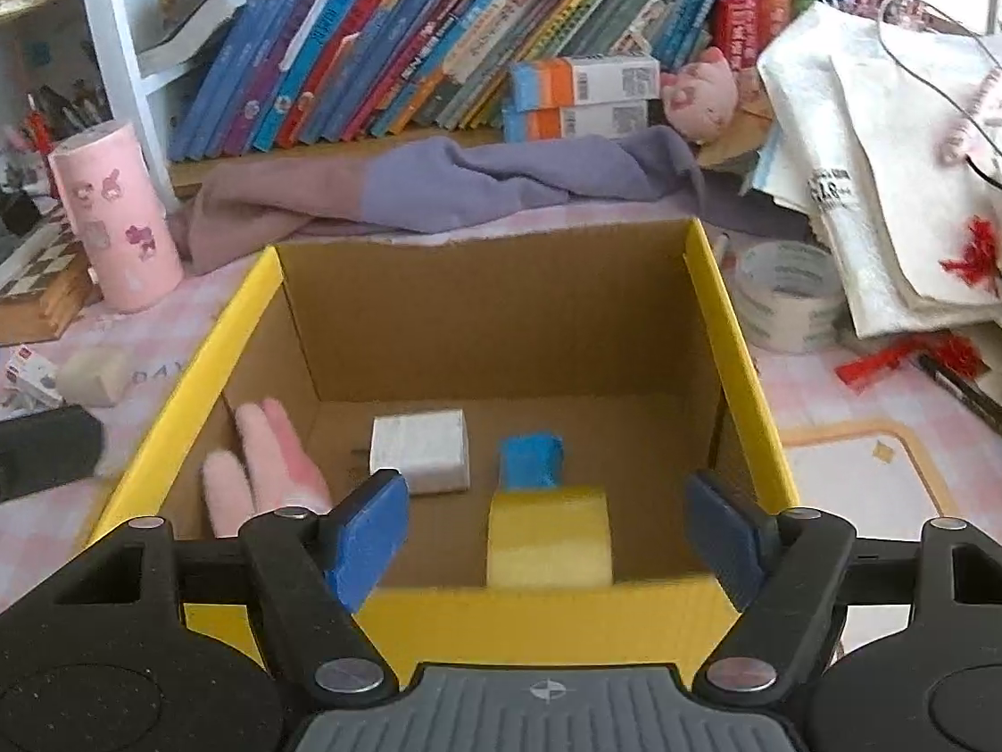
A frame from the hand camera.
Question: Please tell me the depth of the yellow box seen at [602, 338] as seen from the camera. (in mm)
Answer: It's roughly 373 millimeters from the lens.

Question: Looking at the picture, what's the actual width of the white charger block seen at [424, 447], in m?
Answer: About 0.052 meters.

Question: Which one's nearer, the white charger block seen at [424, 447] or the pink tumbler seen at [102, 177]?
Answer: The white charger block, I think.

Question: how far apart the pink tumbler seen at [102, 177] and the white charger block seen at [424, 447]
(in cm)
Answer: My estimate is 37.1 centimeters.

